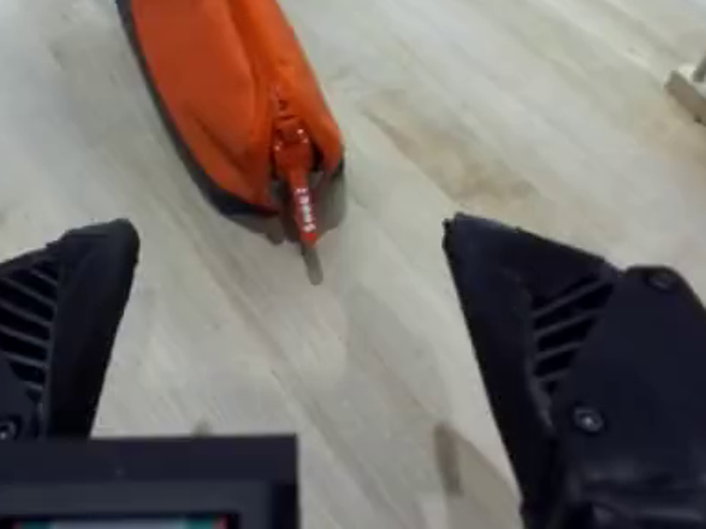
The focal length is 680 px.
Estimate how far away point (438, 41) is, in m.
0.463
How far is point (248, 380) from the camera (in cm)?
31.0
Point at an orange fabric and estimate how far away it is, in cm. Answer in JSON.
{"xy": [219, 45], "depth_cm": 34.4}
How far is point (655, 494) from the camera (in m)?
0.099
